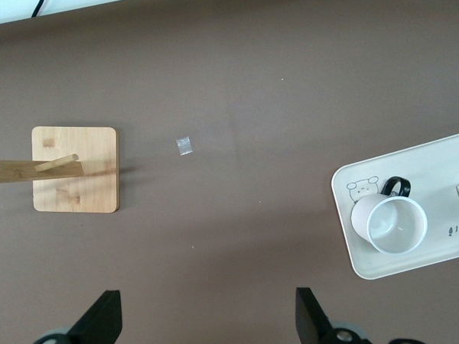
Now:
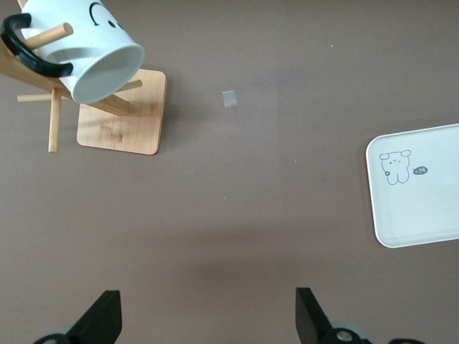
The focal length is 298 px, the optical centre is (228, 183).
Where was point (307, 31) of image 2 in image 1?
[255, 68]
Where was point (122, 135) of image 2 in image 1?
[80, 196]
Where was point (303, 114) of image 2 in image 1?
[261, 152]
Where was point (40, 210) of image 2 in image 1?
[6, 282]
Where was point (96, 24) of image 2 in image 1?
moved
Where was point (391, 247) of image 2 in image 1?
[370, 278]
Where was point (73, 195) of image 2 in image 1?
[38, 262]
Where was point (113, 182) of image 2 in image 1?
[77, 244]
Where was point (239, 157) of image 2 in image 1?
[202, 204]
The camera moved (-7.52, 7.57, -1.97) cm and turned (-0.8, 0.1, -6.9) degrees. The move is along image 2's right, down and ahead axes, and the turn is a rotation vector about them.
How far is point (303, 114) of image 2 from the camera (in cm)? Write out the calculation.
In image 1: (261, 152)
Lens distortion: small
Corrected for the turn = (261, 152) rotated by (0.8, -0.1, 6.9) degrees = (264, 152)
Shift in x = 264 − 303 = -39 px
Pixels from centre = 264 − 228 = 36 px
Depth = (focal length × move right − pixels from centre × move ahead) ÷ shift = (298 × (-7.52) − 36 × (-1.97)) ÷ (-39) = (-2240.96 − (-70.92)) ÷ (-39) = -2170.04 ÷ (-39) = 55.6 cm
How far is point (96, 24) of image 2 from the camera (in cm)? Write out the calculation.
In image 1: it moved, so can't triangulate
Depth ≈ 26.1 cm
